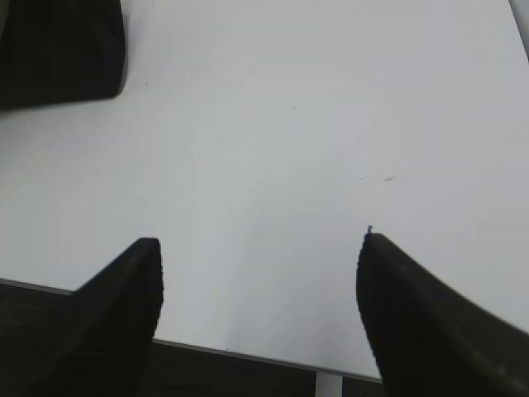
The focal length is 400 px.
Prompt: Gripper-to-bag at pixel x=58, y=50 alignment offset, please.
Response: 18.7 cm left, then 2.8 cm up

Prompt: How far forward along the approach axis does the bag at pixel x=58, y=50 sit relative to the gripper's fingertips?
Response: Roughly 31.0 cm

